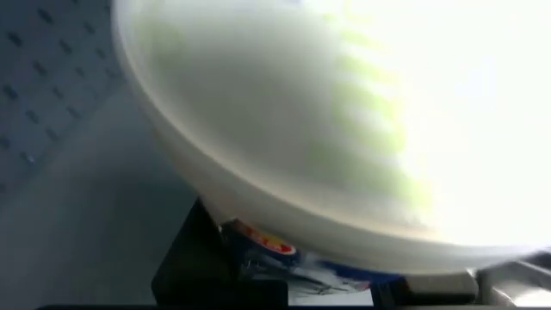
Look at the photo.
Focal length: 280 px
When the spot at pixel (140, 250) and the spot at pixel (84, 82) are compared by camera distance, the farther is the spot at pixel (84, 82).
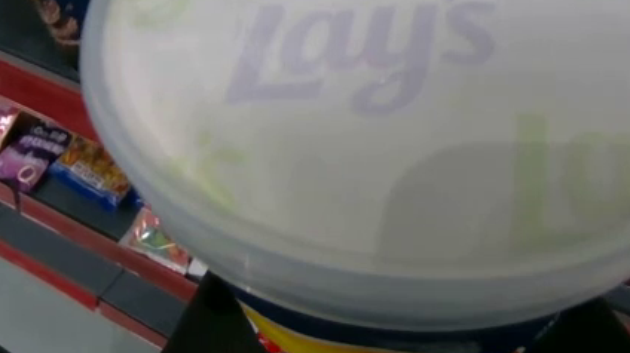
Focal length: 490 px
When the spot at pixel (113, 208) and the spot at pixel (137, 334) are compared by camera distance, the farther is the spot at pixel (137, 334).
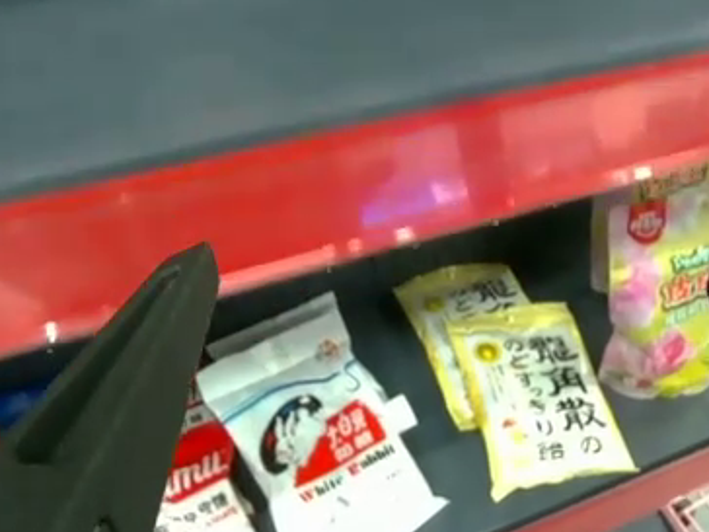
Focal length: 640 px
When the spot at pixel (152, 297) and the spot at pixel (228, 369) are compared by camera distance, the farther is the spot at pixel (228, 369).
